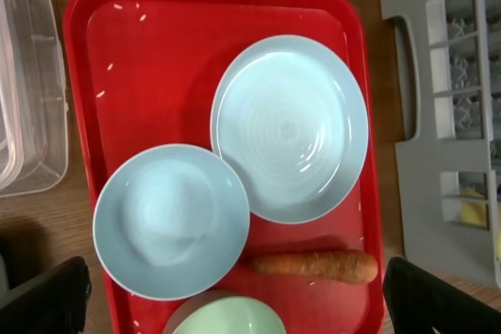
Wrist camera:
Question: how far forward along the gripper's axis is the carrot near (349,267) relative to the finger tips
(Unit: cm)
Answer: 17.0 cm.

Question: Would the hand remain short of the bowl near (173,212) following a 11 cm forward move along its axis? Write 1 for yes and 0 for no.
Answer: 1

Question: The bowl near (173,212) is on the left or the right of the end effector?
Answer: left

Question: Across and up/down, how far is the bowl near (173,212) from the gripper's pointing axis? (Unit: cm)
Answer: The sideways and vertical offset from the gripper's axis to the bowl near (173,212) is 5.9 cm to the left and 8.8 cm down.

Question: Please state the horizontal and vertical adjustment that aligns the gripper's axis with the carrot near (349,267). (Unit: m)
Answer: It's 0.116 m to the right and 0.166 m down.

